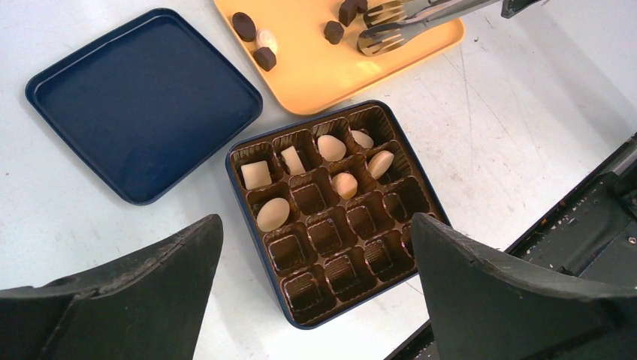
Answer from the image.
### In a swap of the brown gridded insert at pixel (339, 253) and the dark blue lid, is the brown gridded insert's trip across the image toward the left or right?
left

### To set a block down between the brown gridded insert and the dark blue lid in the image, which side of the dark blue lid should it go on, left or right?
right

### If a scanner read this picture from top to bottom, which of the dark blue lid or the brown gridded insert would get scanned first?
the dark blue lid

